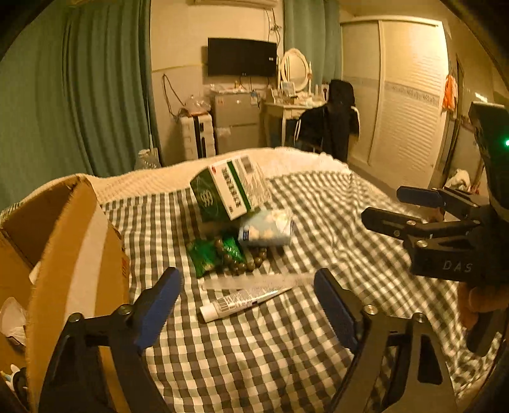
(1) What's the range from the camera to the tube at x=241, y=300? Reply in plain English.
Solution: About 209 mm.
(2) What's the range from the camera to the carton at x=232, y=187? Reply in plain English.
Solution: About 251 mm.
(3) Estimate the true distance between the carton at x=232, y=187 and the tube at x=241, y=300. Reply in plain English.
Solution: It's about 141 mm.
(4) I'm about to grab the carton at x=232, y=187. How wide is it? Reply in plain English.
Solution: Somewhere near 77 mm.
